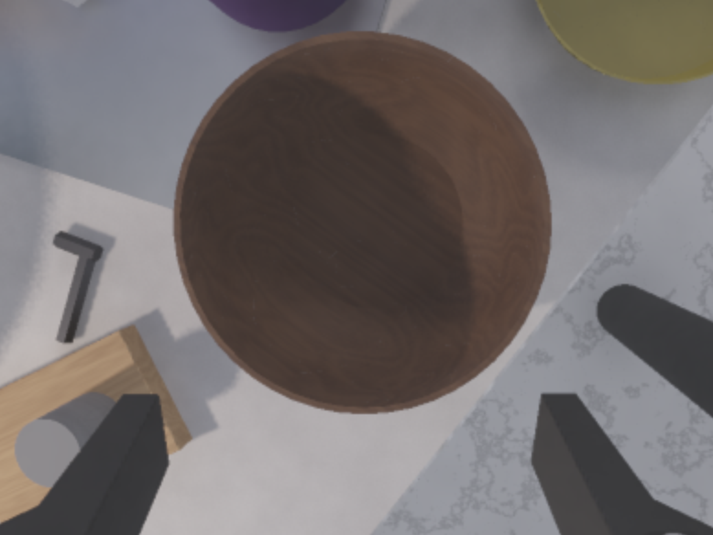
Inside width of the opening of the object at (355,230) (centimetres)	12.3
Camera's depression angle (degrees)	79
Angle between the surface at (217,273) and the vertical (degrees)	11
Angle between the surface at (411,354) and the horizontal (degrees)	61
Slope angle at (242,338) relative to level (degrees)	85
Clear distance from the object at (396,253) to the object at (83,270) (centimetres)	7.4
